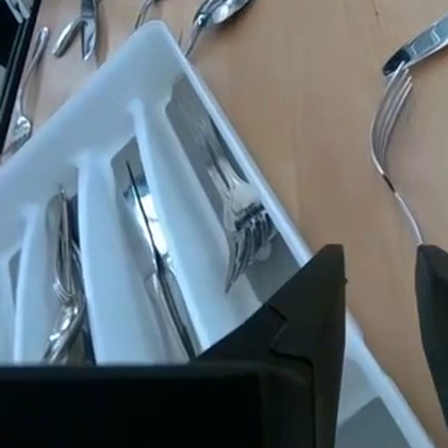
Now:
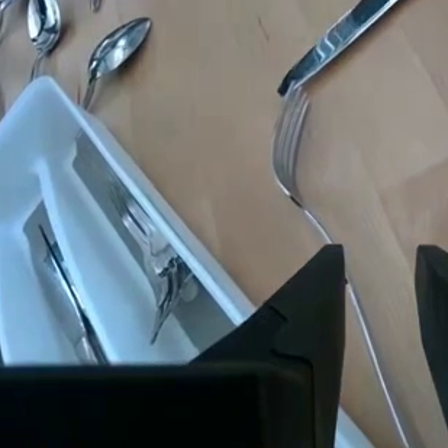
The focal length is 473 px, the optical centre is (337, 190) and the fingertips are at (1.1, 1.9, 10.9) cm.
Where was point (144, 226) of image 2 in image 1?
[228, 180]
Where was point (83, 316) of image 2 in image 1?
[156, 253]
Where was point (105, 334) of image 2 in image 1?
[181, 273]
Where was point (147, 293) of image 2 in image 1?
[221, 243]
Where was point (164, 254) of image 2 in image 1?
[244, 212]
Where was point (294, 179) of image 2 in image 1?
[385, 159]
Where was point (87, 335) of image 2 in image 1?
[158, 272]
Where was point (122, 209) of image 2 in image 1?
[209, 159]
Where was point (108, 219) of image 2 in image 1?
[191, 165]
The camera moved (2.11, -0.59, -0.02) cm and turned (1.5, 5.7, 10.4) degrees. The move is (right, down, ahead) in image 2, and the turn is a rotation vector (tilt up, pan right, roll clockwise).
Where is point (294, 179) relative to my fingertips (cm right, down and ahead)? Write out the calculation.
Same point in image 1: (385, 159)
Lens distortion: small
Corrected for the turn = (385, 159) rotated by (-1.5, -5.7, -10.4) degrees = (333, 168)
Parallax in x = 333 - 294 = 39 px
Pixels from centre = 333 - 337 = -4 px
Depth = (focal length × move right - pixels from centre × move ahead) / parallax = (473 × 2.11 - (-4) × (-0.02)) / 39 = (998.03 - 0.08) / 39 = 997.95 / 39 = 25.6 cm
Right of the camera = (x - centre x) × depth / focal length = (294 - 337) × 25.6 / 473 = -2.3 cm
Down from the camera = (y - centre y) × depth / focal length = (179 - 190) × 25.6 / 473 = -0.6 cm
From the fingertips = (right, down, depth) - fingertips = (-2.3, -0.6, 25.6) - (1.1, 1.9, 10.9) = (-3.4, -2.5, 14.7) cm
Between the fingers? no
